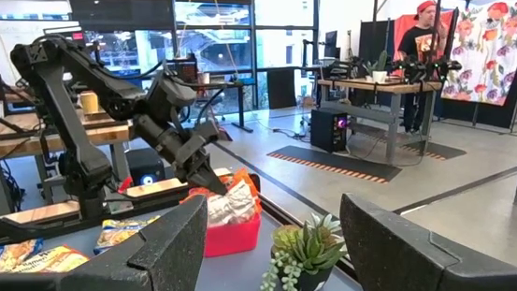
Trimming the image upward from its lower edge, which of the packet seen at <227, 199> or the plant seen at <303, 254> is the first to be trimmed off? the plant
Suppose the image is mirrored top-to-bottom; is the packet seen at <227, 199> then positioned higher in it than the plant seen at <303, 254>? no
